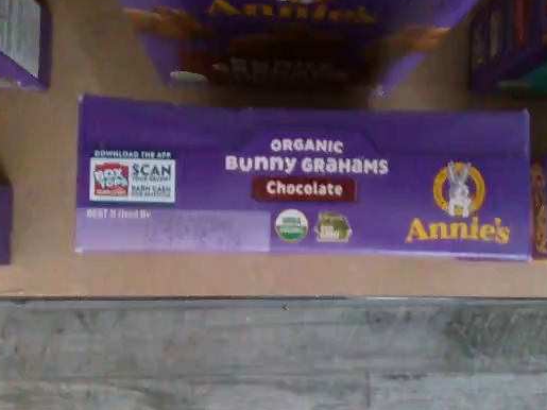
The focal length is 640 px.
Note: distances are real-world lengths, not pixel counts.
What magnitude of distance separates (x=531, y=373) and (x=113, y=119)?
389 mm

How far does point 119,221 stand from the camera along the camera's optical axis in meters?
0.189

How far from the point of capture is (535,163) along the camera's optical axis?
275mm

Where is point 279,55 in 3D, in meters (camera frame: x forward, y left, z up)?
(0.312, -0.003, 0.073)

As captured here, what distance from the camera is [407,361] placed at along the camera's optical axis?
0.460 meters

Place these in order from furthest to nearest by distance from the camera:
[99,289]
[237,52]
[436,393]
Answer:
[436,393]
[99,289]
[237,52]

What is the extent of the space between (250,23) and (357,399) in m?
0.294

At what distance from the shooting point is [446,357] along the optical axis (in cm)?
46.1

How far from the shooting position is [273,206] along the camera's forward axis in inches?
7.43

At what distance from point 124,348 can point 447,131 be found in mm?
329

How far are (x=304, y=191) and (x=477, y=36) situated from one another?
24.9 centimetres

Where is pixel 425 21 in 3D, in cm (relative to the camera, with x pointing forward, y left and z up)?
(25.9, -6.2, 7.4)

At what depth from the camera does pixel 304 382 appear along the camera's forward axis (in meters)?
0.457

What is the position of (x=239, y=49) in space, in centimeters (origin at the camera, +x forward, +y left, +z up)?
(30.5, 1.6, 7.4)

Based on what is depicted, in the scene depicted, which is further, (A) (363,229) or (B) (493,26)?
(B) (493,26)

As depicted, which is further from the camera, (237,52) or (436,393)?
(436,393)

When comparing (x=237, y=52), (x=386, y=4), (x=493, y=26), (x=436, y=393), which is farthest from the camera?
(x=436, y=393)

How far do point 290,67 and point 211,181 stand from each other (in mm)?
159

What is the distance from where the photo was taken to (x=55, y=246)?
387 mm

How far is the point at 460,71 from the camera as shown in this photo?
40.2 cm

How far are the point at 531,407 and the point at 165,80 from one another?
13.49 inches

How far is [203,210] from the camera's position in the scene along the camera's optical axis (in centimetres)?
18.8

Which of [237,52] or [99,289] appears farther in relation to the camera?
[99,289]
